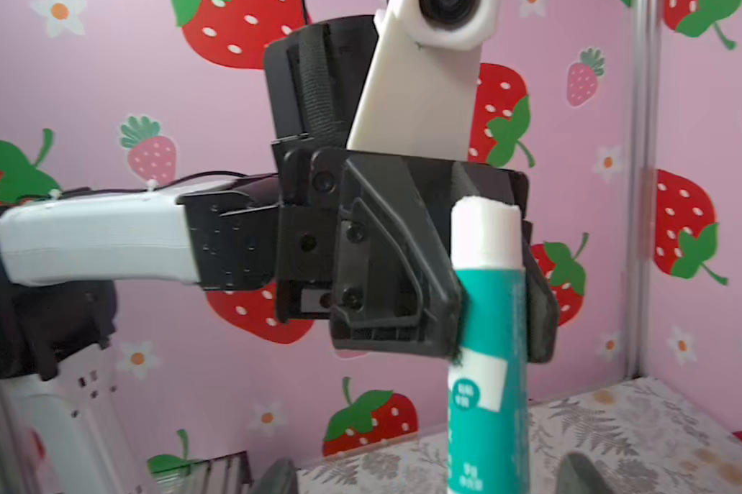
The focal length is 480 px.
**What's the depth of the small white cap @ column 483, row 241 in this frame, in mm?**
approx. 140 millimetres

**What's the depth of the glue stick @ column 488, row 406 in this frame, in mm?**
approx. 129 millimetres

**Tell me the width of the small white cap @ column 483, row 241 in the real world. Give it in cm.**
approx. 2.1 centimetres

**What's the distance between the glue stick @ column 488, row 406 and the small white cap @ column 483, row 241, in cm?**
approx. 4.2 centimetres

